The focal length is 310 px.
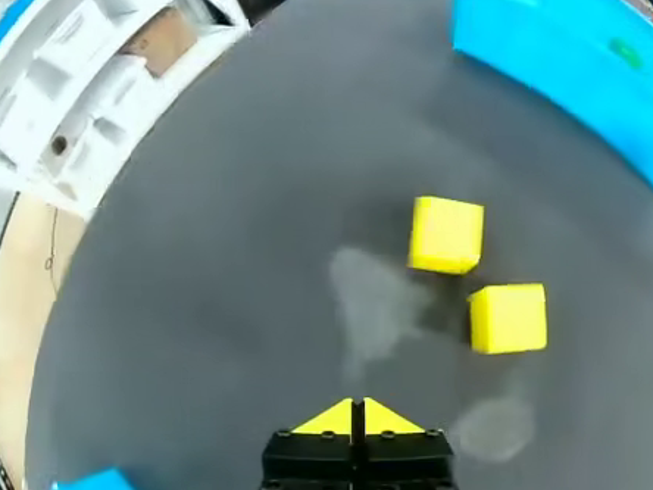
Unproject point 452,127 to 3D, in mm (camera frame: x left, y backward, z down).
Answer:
(-81, -184, -81)

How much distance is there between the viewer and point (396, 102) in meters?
0.198

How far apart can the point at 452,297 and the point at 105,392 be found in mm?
270

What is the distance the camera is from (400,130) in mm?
190

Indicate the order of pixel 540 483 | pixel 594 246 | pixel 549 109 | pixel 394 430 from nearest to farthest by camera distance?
pixel 394 430
pixel 540 483
pixel 594 246
pixel 549 109

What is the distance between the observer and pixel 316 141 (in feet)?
0.655

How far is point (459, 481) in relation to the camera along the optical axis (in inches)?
4.93

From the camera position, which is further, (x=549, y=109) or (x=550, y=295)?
(x=549, y=109)

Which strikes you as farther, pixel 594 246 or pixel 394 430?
pixel 594 246

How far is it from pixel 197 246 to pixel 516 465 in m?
0.246

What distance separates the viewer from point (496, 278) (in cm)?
15.3

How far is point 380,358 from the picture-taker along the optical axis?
156mm

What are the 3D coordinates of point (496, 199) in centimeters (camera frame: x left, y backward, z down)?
(-10.1, -16.5, -3.0)

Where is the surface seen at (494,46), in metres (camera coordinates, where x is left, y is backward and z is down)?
(-0.115, -0.167, -0.151)

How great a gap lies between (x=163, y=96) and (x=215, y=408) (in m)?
1.387

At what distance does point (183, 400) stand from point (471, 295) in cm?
19.2

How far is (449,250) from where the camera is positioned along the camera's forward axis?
133mm

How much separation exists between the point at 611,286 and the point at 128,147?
59.19 inches

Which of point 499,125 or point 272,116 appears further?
point 272,116

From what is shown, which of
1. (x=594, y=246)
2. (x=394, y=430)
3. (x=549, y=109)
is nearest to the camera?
(x=394, y=430)

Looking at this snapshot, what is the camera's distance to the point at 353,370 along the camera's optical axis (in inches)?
6.18

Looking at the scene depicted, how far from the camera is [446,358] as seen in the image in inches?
5.84

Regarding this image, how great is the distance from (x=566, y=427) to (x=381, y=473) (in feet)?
0.481
